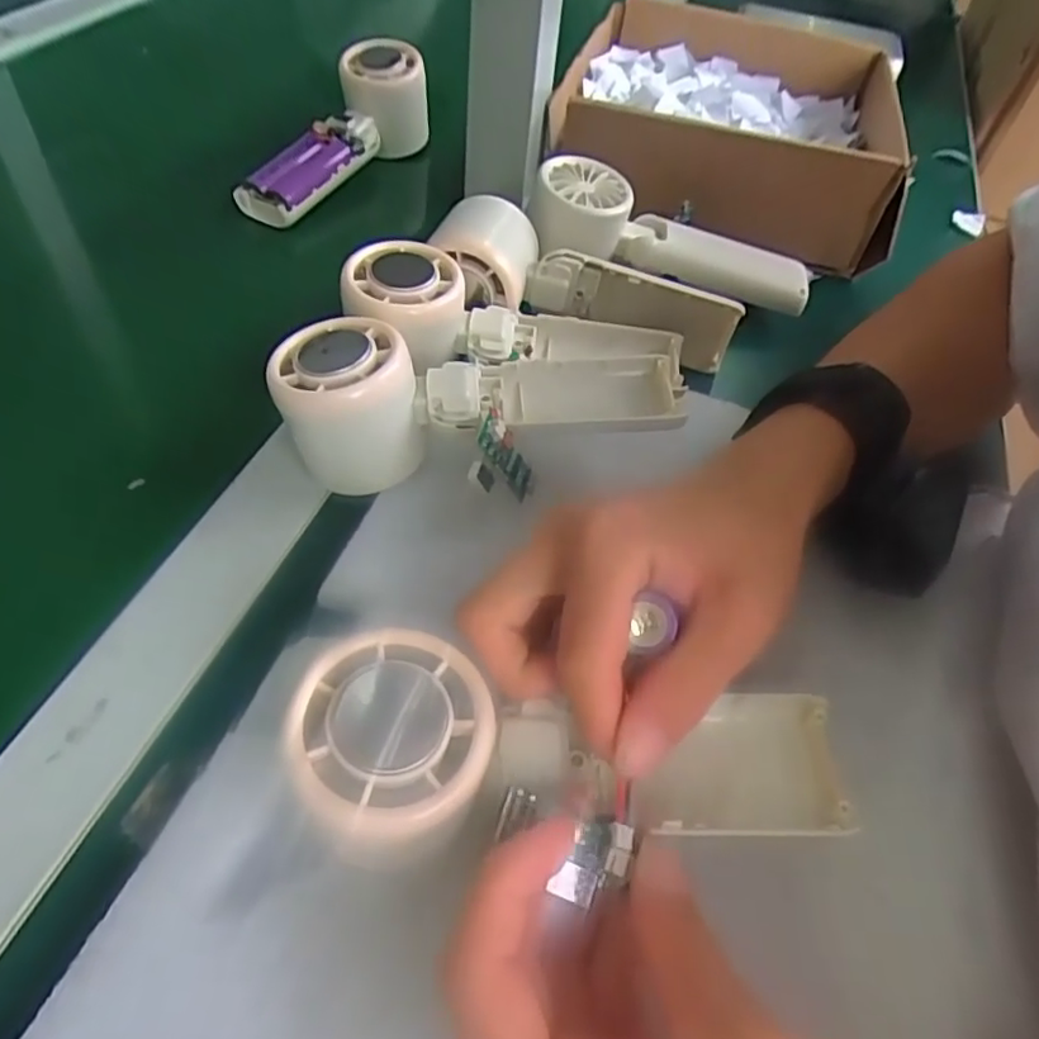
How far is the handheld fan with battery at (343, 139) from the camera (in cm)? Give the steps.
Edge pixels: (415, 47), (271, 227)
Physical size ≈ 15.2 cm
Apparent size = √((415 − 271)² + (227 − 47)²) = 231 px
Focal length ≈ 710 px
Distance from the camera = focal length × physical size / apparent size = 710 × 15.2 / 231 = 46.7 cm
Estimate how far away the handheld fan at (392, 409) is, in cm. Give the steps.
Edge pixels: (277, 409), (684, 389)
Physical size ≈ 17.1 cm
Apparent size = √((684 − 277)² + (409 − 389)²) = 407 px
Distance from the camera = focal length × physical size / apparent size = 710 × 17.1 / 407 = 29.8 cm
